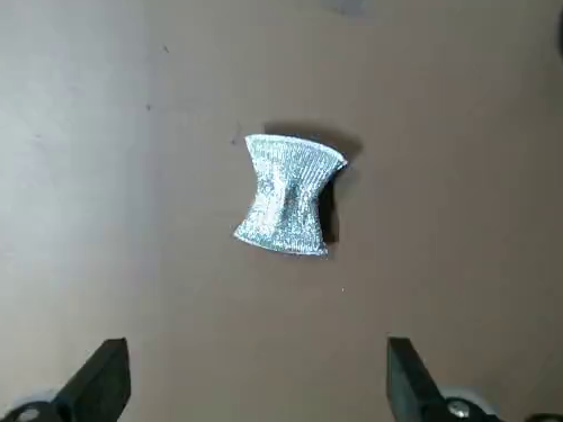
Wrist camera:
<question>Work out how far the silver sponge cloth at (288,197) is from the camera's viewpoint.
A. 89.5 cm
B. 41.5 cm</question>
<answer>B. 41.5 cm</answer>
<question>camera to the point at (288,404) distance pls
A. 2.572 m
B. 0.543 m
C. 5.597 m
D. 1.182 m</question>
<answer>B. 0.543 m</answer>
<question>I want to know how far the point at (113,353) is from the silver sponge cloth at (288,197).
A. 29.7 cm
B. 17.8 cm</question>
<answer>A. 29.7 cm</answer>
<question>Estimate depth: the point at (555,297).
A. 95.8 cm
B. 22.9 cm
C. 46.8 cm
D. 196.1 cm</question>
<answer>C. 46.8 cm</answer>
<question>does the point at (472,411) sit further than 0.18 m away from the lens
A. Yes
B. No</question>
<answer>B. No</answer>
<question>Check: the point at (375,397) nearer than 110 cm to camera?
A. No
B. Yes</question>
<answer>B. Yes</answer>
